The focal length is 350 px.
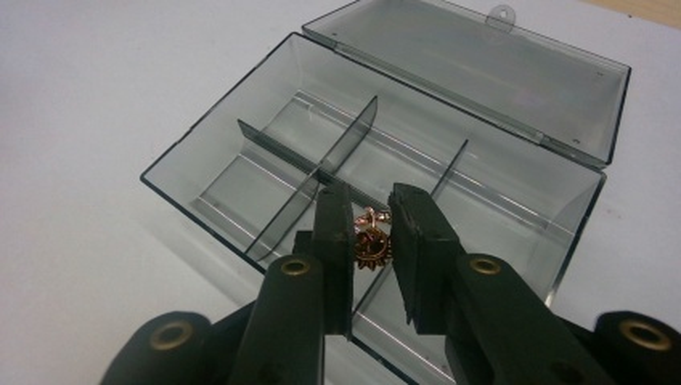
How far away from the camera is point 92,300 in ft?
0.619

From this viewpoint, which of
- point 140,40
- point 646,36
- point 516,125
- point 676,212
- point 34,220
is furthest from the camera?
point 140,40

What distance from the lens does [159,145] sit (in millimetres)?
234

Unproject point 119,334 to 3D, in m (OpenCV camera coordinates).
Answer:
(-0.114, 0.073, 0.180)

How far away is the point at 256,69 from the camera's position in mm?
197

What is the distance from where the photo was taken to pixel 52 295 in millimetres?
191

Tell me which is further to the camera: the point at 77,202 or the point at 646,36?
the point at 646,36

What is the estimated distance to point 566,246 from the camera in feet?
0.472

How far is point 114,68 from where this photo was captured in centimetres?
27.2

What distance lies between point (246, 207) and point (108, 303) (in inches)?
3.51

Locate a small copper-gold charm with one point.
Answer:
[370, 244]

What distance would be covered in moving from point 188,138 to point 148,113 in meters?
0.095

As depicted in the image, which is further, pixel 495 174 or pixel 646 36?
pixel 646 36

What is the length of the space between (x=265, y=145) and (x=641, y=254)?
0.212 metres

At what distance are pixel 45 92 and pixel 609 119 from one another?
396 mm

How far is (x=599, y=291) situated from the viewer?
0.566ft

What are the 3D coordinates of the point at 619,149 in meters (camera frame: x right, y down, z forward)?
(0.168, -0.026, 0.207)

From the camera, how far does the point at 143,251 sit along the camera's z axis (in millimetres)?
200
